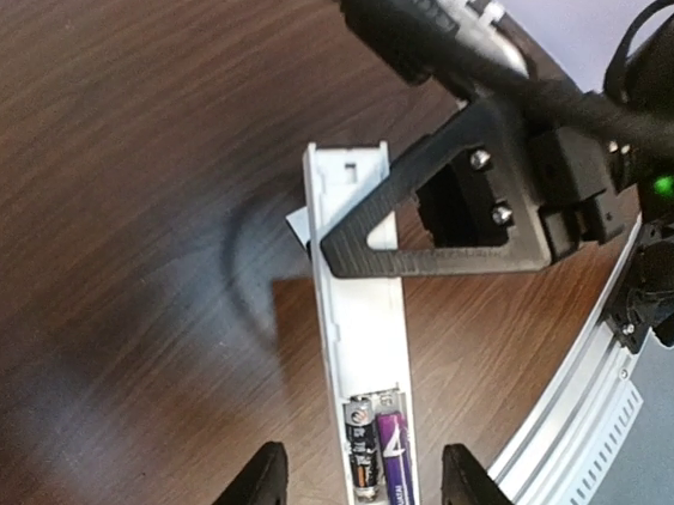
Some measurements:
Question: What is the distance between the camera and point x=554, y=251? (in inches) Number only.
Answer: 5.2

Question: quick q: point x=582, y=446 farther from cam than point x=475, y=271?
Answer: Yes

Question: How far away does point x=569, y=298 sit from the point where this was shot? (in inches) Number only.
Answer: 13.2

Question: Depth estimate for point x=335, y=176, please. (in inches) Number only.
Answer: 5.5

Question: Which is further into the scene, point x=292, y=160 or point x=661, y=126?
Answer: point x=292, y=160

Question: Can you measure point x=661, y=126 to point x=582, y=446? (in inches) Number only.
Answer: 11.9

Question: Distance, point x=335, y=176 to point x=292, y=160? (in inches) Number only.
Answer: 7.0

